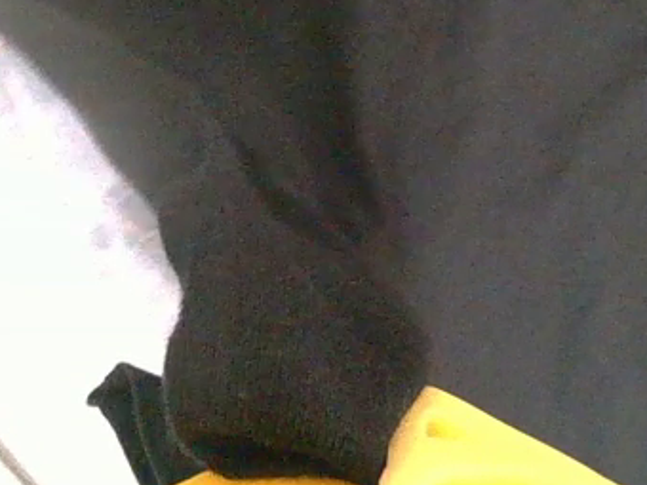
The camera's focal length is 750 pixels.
- How far back is the point at column 166, row 322 relative to the t-shirt near column 280, row 350, as seen by the camera? (in m)
= 0.17
- Quick sanity check: the point at column 575, row 305 more than 0.17 m out from the camera? (Y/N)
= Y.
- From where this photo was taken, how far away is the point at column 314, row 126? (in m)
= 0.23
- How far off is the point at column 510, row 482 from whoever took this picture? (in m)
= 0.07
